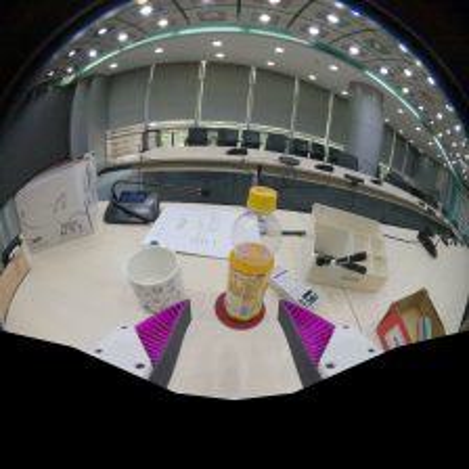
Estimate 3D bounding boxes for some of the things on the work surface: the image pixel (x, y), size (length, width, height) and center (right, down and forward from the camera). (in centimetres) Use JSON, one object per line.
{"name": "white mug", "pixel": [153, 275], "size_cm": [9.5, 9.3, 8.1], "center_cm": [-13.8, 8.1, 28.9]}

